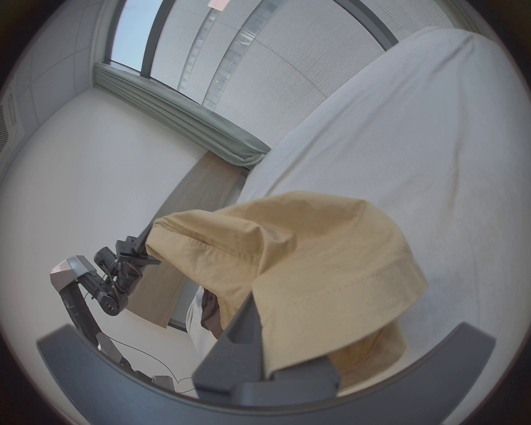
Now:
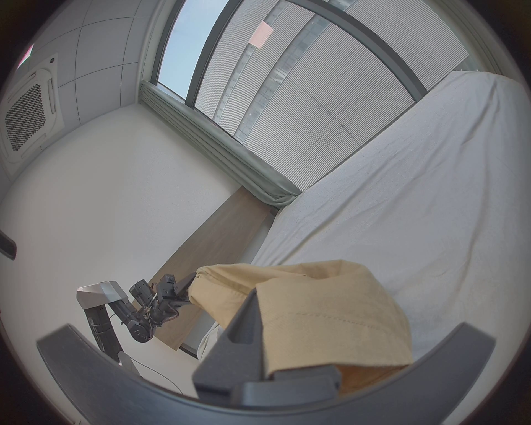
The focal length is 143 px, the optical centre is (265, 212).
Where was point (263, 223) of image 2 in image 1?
[235, 186]
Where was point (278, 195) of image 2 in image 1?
[247, 155]
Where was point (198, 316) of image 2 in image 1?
[181, 287]
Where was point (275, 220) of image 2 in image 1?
[247, 181]
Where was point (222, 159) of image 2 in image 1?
[184, 125]
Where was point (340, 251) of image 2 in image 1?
[304, 189]
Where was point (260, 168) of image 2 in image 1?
[225, 128]
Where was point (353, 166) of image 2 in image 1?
[320, 113]
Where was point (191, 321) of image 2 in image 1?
[173, 294]
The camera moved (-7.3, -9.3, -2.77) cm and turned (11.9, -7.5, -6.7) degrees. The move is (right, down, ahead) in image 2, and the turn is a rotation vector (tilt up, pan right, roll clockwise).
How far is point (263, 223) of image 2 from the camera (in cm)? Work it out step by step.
Same point in image 1: (235, 186)
Lens distortion: small
Without the rotation = (235, 186) rotated by (-11.9, 7.5, 6.7) degrees = (256, 214)
Parallax in y = 214 - 223 = -9 px, too small to triangulate
Estimated depth: about 141.8 cm
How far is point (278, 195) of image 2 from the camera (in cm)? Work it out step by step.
Same point in image 1: (247, 155)
Lens distortion: small
Without the rotation = (247, 155) rotated by (-11.9, 7.5, 6.7) degrees = (271, 187)
Parallax in y = 187 - 195 = -8 px, too small to triangulate
Estimated depth: about 139.7 cm
